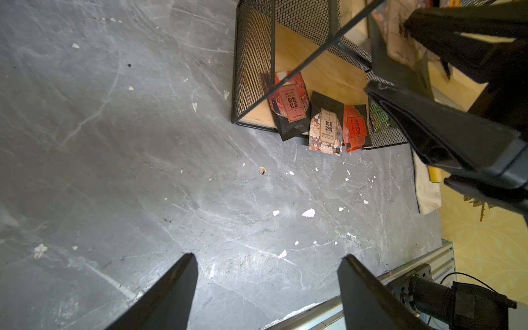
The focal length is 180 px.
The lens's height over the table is 217 millimeters.
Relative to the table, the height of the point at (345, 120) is 19 millimeters.
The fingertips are 131 millimeters off the table.
